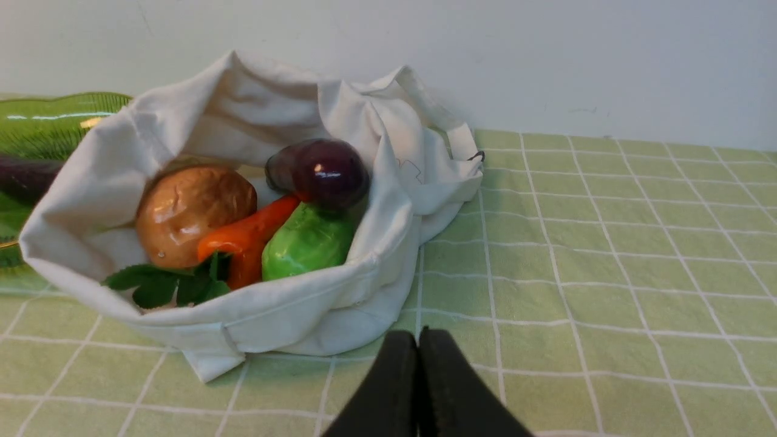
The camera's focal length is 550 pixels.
object width the bag: 20.1 centimeters
the tan potato measured length: 7.9 centimeters
the tan potato depth: 33.6 centimeters
